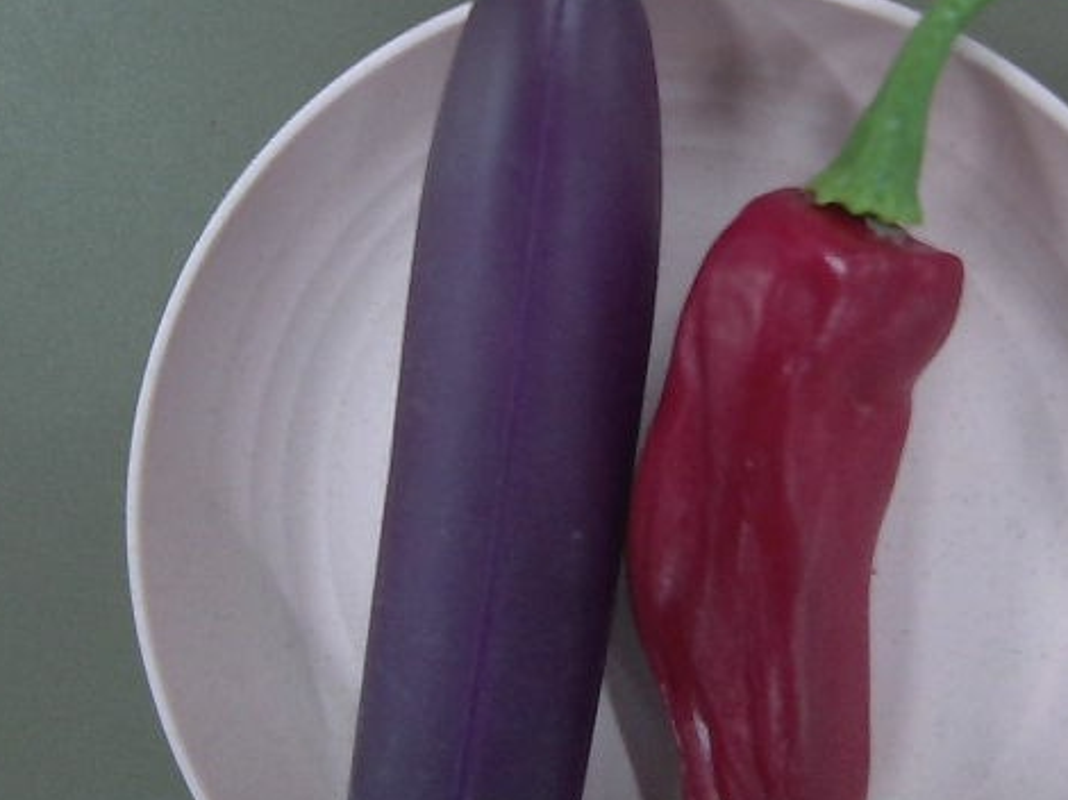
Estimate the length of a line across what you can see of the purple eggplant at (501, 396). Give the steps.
True size ~ 3.9 cm
Edges: (399, 384), (640, 413)
Apparent size = sqrt((640 - 399)**2 + (413 - 384)**2) = 243 px
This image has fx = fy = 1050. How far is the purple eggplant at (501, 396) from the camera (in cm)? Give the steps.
Distance = focal length * true size / apparent size = 1050 * 3.9 / 243 = 16.9 cm
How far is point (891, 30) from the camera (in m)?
0.177
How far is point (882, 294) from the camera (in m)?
0.165
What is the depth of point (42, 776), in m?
0.236
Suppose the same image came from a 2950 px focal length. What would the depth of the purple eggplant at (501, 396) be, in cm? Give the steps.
Distance = focal length * true size / apparent size = 2950 * 3.9 / 243 = 47.3 cm
